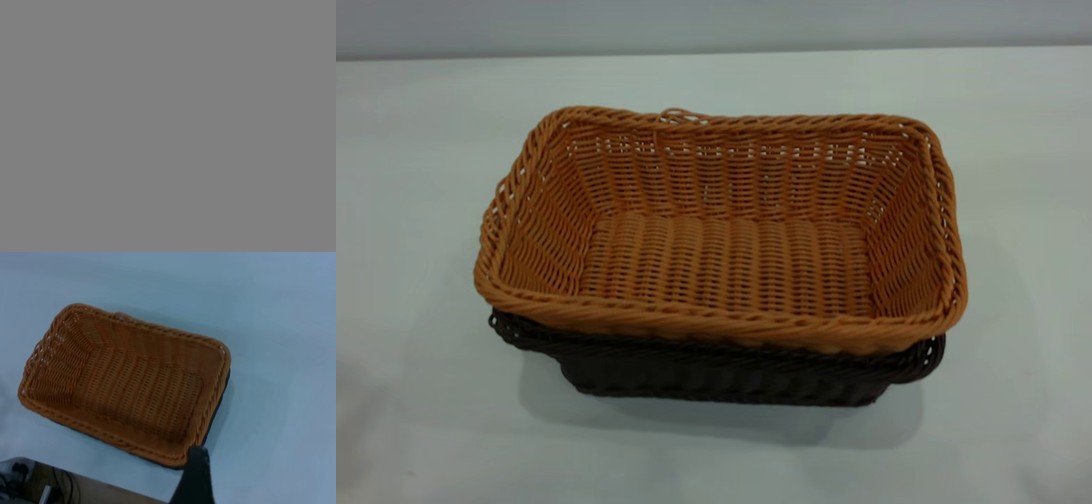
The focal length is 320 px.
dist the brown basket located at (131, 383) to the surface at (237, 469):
24.1 centimeters.
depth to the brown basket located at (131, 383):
59.5 centimeters.
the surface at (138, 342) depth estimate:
56.8 centimeters.
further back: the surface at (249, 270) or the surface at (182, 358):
The surface at (249, 270).
